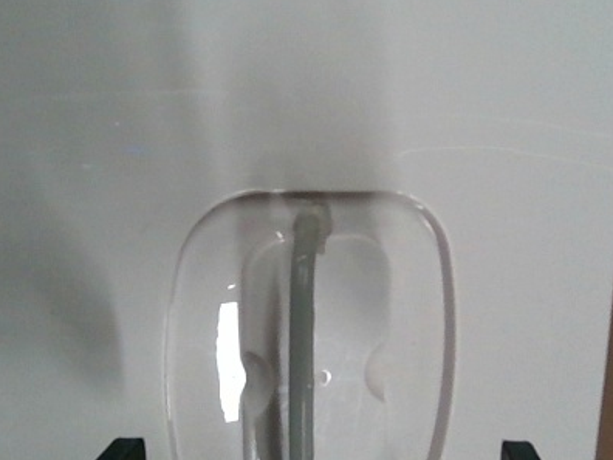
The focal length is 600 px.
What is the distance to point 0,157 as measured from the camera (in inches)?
7.00

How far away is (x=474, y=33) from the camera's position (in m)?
0.190

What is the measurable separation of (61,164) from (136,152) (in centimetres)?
2.1

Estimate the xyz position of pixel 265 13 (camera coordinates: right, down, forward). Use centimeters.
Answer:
(-1.2, -6.4, 18.0)

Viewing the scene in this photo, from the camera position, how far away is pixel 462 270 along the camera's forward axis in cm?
20.5

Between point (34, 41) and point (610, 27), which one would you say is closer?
point (34, 41)

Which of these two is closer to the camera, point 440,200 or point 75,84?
point 75,84

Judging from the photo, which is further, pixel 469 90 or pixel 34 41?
pixel 469 90

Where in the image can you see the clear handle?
[305,381]

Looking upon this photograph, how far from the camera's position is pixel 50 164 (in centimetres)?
18.0

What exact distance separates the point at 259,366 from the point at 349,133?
8.1 cm

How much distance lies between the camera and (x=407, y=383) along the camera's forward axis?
20.9cm

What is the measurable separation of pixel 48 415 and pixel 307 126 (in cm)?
12.1

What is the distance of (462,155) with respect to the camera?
19.8 centimetres

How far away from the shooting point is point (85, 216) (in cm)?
18.5

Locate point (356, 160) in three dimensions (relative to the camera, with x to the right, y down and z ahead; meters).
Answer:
(0.016, -0.022, 0.193)

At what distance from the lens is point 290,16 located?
181 millimetres

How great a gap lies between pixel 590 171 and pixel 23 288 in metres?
0.190
